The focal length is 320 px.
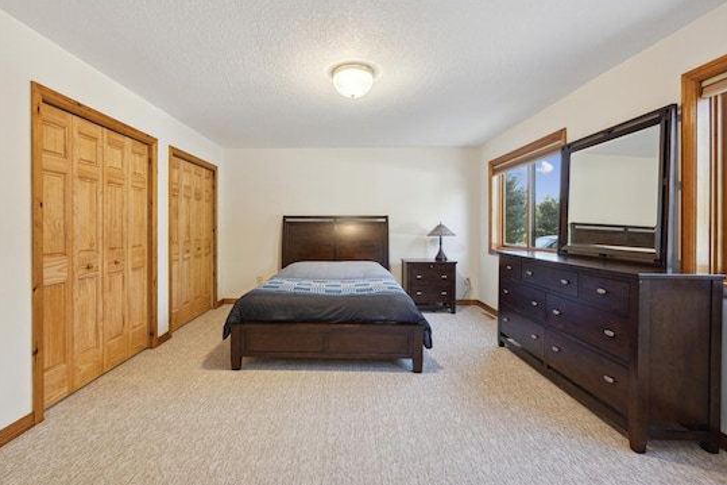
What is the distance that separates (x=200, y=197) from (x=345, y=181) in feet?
7.00

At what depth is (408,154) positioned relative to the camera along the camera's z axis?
5034mm

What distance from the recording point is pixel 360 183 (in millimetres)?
5015

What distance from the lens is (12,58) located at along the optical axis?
1706 mm

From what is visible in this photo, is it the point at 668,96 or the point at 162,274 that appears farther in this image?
the point at 162,274

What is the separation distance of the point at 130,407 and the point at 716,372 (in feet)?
11.6

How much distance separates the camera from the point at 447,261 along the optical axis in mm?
4654

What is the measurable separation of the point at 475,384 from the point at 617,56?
2.63m

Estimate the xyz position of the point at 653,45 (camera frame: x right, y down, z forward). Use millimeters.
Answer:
(1940, -1338, 2286)

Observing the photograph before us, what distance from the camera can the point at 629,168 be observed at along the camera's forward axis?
2.53 m

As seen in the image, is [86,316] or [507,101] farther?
[507,101]

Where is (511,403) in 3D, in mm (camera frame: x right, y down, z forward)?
(1022, 1120, 2387)

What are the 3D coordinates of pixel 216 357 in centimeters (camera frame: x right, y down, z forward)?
(-141, 108, 299)

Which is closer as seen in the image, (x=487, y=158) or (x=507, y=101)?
(x=507, y=101)

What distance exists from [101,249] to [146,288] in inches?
27.6

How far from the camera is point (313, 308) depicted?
2747mm

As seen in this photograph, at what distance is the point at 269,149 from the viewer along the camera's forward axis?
193 inches

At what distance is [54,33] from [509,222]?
494cm

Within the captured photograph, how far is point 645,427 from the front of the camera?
1.91 m

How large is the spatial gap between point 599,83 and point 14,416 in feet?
15.5

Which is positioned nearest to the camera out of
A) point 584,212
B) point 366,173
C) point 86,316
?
point 86,316

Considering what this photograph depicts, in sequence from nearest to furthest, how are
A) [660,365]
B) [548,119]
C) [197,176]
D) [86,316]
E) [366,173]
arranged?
[660,365] < [86,316] < [548,119] < [197,176] < [366,173]

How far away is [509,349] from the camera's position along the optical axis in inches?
132
